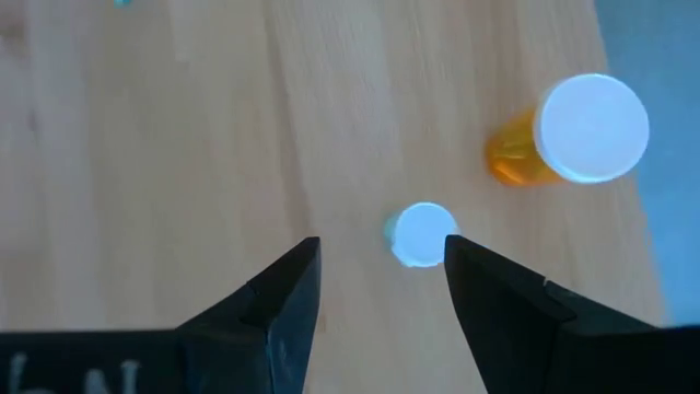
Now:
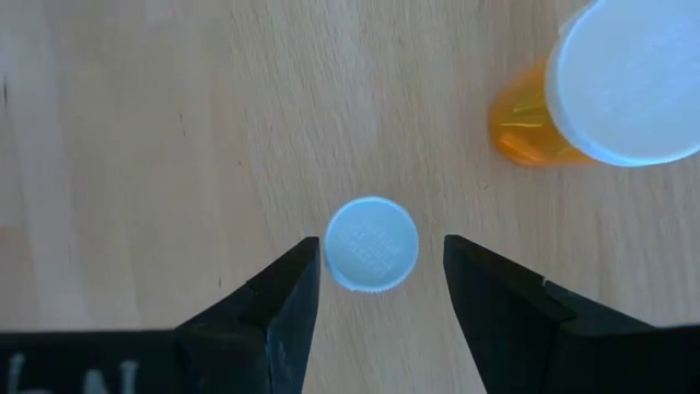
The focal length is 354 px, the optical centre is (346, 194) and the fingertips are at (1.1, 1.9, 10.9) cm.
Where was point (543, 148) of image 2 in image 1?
[525, 174]
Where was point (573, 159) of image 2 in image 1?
[547, 181]
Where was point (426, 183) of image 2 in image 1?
[439, 198]
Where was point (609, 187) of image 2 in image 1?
[572, 202]
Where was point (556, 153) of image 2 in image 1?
[534, 178]
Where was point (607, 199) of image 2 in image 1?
[570, 210]
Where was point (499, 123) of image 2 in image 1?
[493, 154]
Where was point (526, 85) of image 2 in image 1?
[514, 129]
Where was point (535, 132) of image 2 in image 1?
[520, 162]
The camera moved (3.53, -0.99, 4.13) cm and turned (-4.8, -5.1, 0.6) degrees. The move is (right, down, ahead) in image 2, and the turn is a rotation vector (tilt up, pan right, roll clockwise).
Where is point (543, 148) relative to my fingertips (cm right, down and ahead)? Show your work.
Same point in image 1: (525, 174)
Lens distortion: small
Without the rotation = (525, 174) rotated by (4.8, 5.1, -0.6) degrees = (568, 140)
Parallax in x = 568 − 543 = 25 px
Pixels from centre = 568 − 346 = 222 px
Depth = (focal length × move right − pixels from centre × move ahead) / parallax = (354 × 3.53 − 222 × 4.13) / 25 = (1249.62 − 916.86) / 25 = 332.76 / 25 = 13.3 cm
Right of the camera = (x − centre x) × depth / focal length = (543 − 346) × 13.3 / 354 = 7.4 cm
Down from the camera = (y − centre y) × depth / focal length = (148 − 194) × 13.3 / 354 = -1.7 cm
From the fingertips = (right, down, depth) − fingertips = (7.4, -1.7, 13.3) − (1.1, 1.9, 10.9) = (6.3, -3.6, 2.4) cm
Is that point where the fingertips would close? no
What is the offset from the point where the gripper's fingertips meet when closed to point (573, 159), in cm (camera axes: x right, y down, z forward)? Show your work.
Same point in image 1: (547, 181)
Lens distortion: small
Without the rotation = (547, 181) rotated by (4.8, 5.1, -0.6) degrees = (592, 147)
Parallax in x = 592 − 573 = 19 px
Pixels from centre = 592 − 346 = 246 px
Depth = (focal length × move right − pixels from centre × move ahead) / parallax = (354 × 3.53 − 246 × 4.13) / 19 = (1249.62 − 1015.98) / 19 = 233.64 / 19 = 12.3 cm
Right of the camera = (x − centre x) × depth / focal length = (573 − 346) × 12.3 / 354 = 7.9 cm
Down from the camera = (y − centre y) × depth / focal length = (159 − 194) × 12.3 / 354 = -1.2 cm
From the fingertips = (right, down, depth) − fingertips = (7.9, -1.2, 12.3) − (1.1, 1.9, 10.9) = (6.8, -3.1, 1.4) cm
Is that point where the fingertips would close? no
